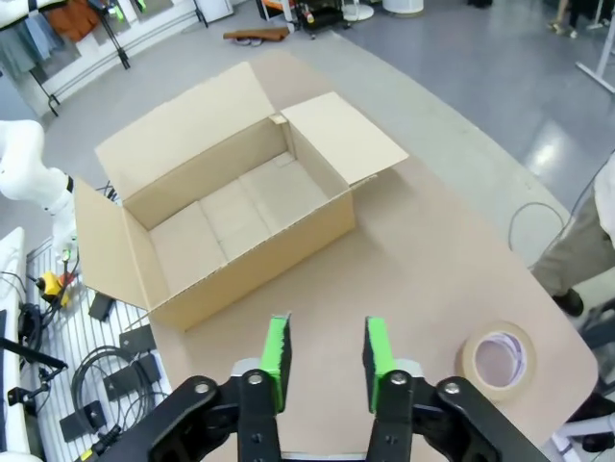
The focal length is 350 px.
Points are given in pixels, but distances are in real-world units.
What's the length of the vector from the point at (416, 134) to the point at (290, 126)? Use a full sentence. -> In the real scene, the point at (416, 134) and the point at (290, 126) are separated by 135.5 centimetres, point to point.
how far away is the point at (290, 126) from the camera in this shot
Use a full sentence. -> Looking through the camera, the point at (290, 126) is about 64.5 centimetres away.
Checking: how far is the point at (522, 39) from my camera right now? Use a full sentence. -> The point at (522, 39) appears at a camera distance of 203.5 centimetres.
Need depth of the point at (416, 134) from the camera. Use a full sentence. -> Along the camera's viewing axis, the point at (416, 134) is 177.5 centimetres out.
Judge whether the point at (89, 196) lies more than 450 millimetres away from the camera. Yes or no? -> yes
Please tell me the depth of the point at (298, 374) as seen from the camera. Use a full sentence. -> Measured from the camera, the point at (298, 374) is 50.6 centimetres away.
